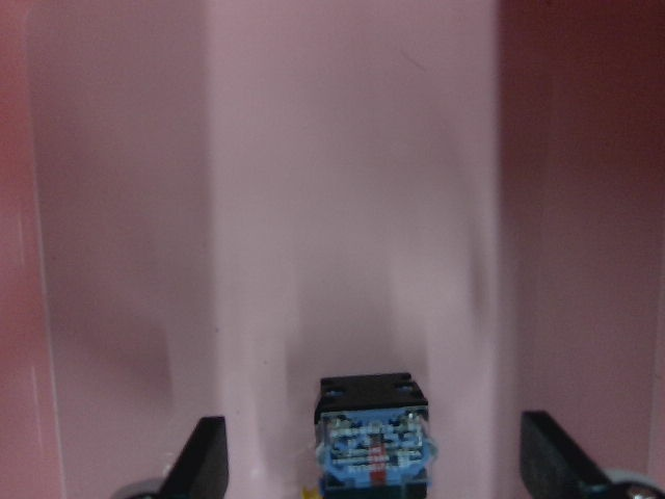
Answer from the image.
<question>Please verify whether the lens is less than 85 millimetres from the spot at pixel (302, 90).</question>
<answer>Nope.</answer>
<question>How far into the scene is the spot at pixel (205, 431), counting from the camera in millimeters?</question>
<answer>Approximately 134 millimetres.</answer>
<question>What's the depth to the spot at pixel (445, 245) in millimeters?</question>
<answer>166 millimetres from the camera.</answer>
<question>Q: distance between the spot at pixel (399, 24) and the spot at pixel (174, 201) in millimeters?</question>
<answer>Around 94 millimetres, point to point.</answer>
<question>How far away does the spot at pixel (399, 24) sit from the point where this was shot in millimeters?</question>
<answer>Estimated at 158 millimetres.</answer>
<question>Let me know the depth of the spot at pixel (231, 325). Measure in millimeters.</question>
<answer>It's 167 millimetres away.</answer>
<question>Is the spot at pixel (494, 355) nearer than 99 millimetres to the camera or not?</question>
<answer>Nope.</answer>
